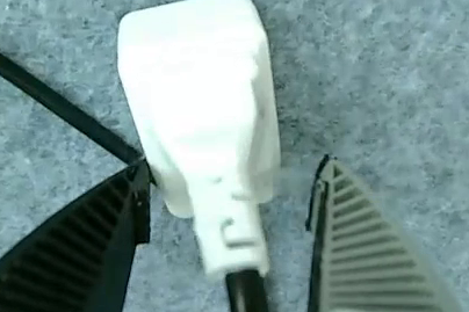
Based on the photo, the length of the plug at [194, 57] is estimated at 2 inches.
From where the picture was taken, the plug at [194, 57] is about 4 inches away.
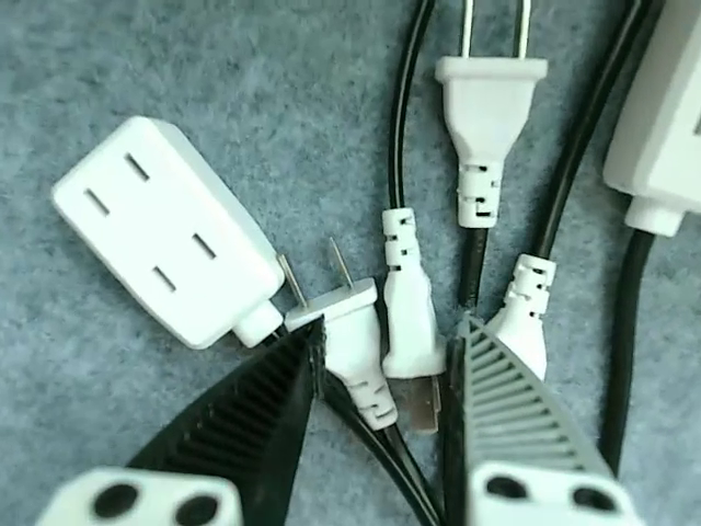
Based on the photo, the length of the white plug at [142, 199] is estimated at 2 inches.
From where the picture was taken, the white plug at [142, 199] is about 4 inches away.
